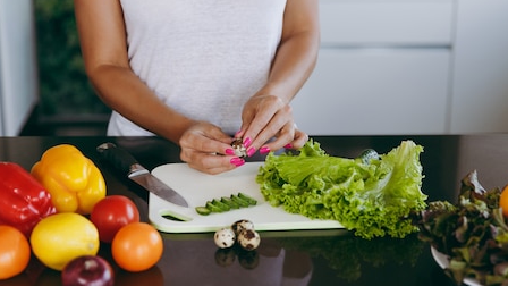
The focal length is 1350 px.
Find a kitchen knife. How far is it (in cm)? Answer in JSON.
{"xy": [138, 173], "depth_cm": 194.1}
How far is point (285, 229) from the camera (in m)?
1.78
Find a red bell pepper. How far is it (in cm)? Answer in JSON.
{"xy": [9, 199], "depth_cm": 170.2}
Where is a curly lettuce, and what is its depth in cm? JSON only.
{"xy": [349, 187], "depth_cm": 174.8}
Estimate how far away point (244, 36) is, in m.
2.33
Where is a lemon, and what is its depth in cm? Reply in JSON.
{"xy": [64, 240], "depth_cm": 161.3}
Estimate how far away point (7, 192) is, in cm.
170.9
